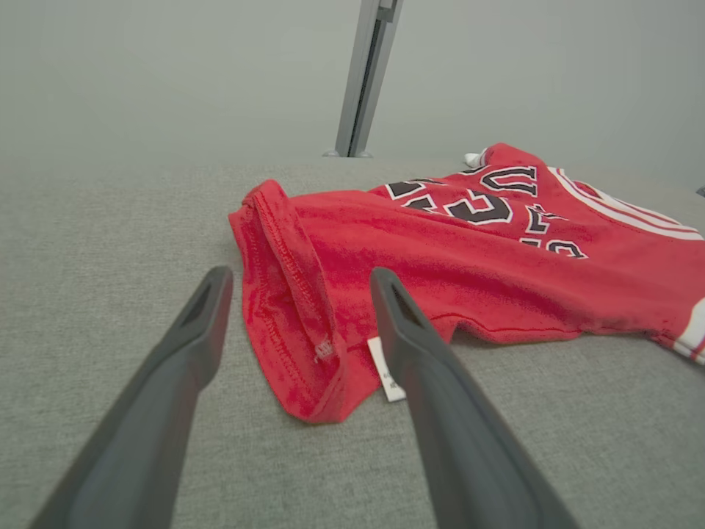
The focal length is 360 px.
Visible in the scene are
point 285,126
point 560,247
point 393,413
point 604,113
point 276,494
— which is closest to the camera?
point 276,494

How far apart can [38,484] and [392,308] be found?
0.152 meters

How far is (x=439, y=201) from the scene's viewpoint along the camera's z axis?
11.62 inches

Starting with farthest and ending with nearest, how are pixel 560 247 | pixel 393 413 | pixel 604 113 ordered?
pixel 604 113
pixel 560 247
pixel 393 413

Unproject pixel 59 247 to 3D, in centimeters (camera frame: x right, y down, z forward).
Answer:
(-18.9, -1.0, 20.9)

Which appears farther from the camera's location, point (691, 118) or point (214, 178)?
point (691, 118)

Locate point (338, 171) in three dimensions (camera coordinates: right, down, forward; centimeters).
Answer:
(-1.5, -9.5, 36.7)

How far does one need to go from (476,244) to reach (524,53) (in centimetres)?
61.9

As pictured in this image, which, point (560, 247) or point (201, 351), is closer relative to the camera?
point (201, 351)

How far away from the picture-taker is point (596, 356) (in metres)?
0.231

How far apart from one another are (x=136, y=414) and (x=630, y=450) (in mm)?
231

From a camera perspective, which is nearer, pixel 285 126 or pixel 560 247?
pixel 560 247

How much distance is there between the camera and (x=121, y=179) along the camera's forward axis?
0.961 ft

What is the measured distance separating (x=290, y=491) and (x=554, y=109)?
0.866m

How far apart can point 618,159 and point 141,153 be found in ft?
3.459

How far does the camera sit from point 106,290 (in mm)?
191

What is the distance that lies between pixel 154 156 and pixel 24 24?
0.251m

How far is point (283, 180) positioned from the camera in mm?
331

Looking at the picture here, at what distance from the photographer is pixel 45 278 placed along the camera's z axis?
189 millimetres

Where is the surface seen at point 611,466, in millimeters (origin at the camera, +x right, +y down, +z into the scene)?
(123, 97, 183)

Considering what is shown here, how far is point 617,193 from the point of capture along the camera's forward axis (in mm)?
454

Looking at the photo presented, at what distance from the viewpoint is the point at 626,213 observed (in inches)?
14.88

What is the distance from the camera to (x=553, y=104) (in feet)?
2.493
